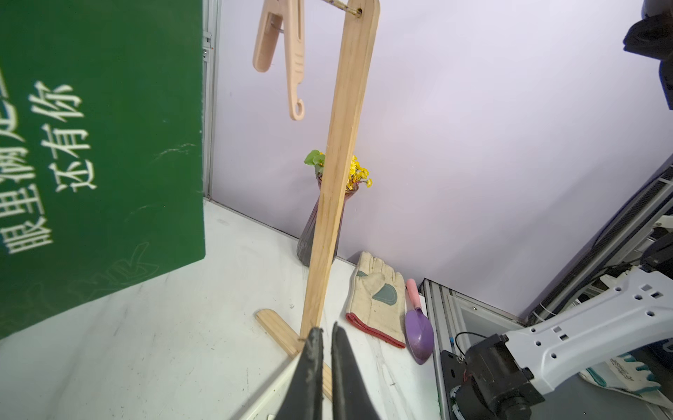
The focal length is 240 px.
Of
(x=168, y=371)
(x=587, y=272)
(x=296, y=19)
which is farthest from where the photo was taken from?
(x=587, y=272)

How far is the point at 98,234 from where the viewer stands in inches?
4.28

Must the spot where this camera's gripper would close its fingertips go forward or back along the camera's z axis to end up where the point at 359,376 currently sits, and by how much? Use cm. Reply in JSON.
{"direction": "back", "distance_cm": 2.6}

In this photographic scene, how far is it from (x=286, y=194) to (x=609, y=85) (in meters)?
0.722

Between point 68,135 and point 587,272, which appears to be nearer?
point 68,135

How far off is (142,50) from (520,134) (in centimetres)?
63.3

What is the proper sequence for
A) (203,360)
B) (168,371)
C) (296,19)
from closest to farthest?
(296,19), (168,371), (203,360)

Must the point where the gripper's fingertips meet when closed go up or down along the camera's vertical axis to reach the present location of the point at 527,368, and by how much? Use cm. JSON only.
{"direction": "down", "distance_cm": 15.3}

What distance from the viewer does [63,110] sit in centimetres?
8.9

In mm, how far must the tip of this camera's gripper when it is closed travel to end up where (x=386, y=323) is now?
464

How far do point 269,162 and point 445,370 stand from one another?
61.4 centimetres

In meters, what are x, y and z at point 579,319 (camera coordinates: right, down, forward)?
(0.325, 0.139, 0.308)

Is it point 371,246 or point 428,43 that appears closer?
point 428,43

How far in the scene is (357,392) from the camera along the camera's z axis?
63 mm

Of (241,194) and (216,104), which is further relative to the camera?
(241,194)

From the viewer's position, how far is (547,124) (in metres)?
0.483

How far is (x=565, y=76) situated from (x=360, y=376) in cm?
64.3

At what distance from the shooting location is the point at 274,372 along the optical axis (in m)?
0.373

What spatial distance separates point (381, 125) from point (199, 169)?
19.64 inches

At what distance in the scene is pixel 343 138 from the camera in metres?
0.240

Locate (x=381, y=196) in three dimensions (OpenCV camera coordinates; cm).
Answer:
(13.2, -2.5, 62.8)

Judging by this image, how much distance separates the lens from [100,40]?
0.089 m

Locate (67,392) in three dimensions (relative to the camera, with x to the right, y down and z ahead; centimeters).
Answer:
(-32.2, 21.4, 28.7)

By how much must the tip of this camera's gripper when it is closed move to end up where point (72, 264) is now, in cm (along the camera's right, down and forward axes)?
(-11.6, -2.6, 0.9)

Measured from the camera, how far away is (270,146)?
2.151 ft

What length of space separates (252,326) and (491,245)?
59.2cm

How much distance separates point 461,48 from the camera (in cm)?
47.3
